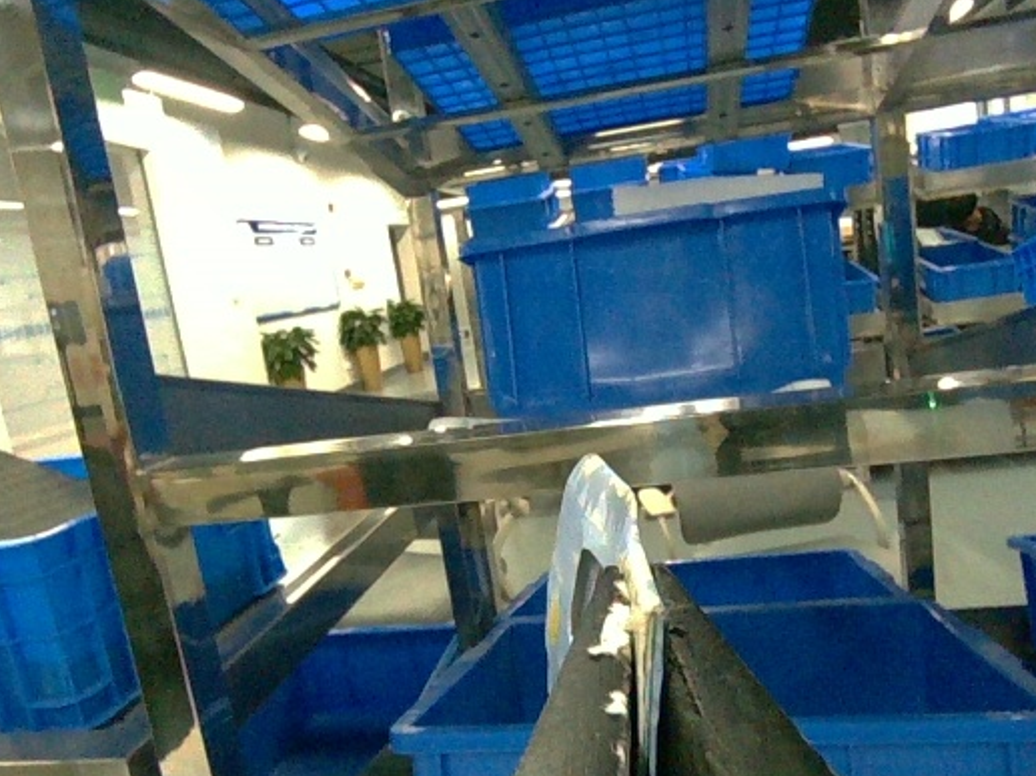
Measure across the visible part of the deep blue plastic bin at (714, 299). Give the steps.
Real size ~ 32.9 cm
Endpoints: (483, 325), (841, 285)
Size in the image = sqrt((841 - 483)**2 + (325 - 285)**2) = 360 px
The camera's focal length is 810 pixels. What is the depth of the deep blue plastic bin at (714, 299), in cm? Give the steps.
Depth = focal length * real size / size in the image = 810 * 32.9 / 360 = 74.0 cm
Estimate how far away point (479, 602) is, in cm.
130.0
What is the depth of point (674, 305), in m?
0.736
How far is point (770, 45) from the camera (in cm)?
91.1
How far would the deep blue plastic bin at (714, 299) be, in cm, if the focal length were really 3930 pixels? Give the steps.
Depth = focal length * real size / size in the image = 3930 * 32.9 / 360 = 359.2 cm
